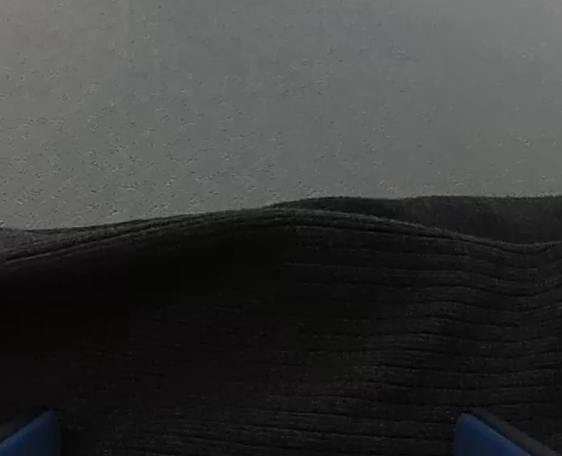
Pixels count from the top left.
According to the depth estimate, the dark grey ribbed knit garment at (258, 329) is 15 centimeters from the camera.
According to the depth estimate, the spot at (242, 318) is 15 centimeters from the camera.
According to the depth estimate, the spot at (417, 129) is 23 centimeters from the camera.
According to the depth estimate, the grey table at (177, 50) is 25 centimeters from the camera.
